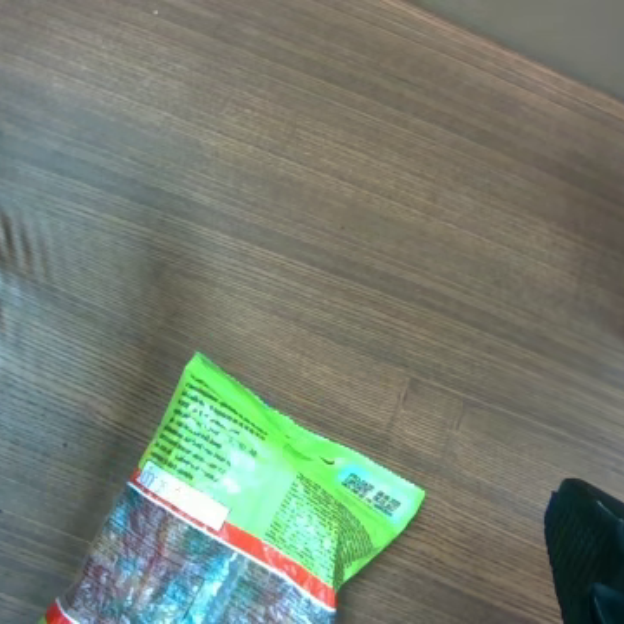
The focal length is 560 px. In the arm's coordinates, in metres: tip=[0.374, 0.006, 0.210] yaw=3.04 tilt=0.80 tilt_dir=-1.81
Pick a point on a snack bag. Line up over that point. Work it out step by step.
Snack bag: pixel (259, 512)
Going straight down, the gripper lands at: (209, 509)
Gap right in the picture ≈ 0.024 m
Gap up in the picture ≈ -0.001 m
Picture right, in the arm's axes = (cos(yaw), sin(yaw)) = (cos(3.04), sin(3.04)) = (-0.995, 0.101)
Picture up, in the arm's axes = (-sin(yaw), cos(yaw)) = (-0.101, -0.995)
Move = gap right × picture right + gap up × picture up = 0.024 × (-0.995, 0.101) + (-0.001) × (-0.101, -0.995) = (-0.024, 0.003) m
Goal = tip + move = (0.374, 0.006) + (-0.024, 0.003) = (0.350, 0.009) m
Distance to move = √((-0.024)² + 0.003²) = 0.024 m
Already lined up (within 0.02 m)? 0.024 ≥ 0.02, so no
